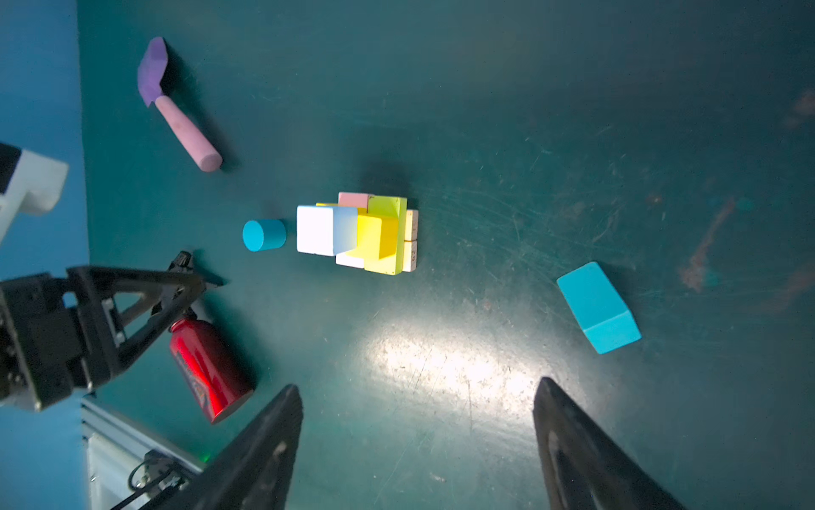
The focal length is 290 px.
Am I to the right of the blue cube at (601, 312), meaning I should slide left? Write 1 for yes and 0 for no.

0

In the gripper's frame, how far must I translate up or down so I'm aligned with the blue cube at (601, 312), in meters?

down by 0.039 meters

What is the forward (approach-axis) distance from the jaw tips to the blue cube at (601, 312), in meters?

0.082 meters

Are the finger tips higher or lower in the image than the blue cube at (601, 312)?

lower

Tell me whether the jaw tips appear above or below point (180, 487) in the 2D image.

above

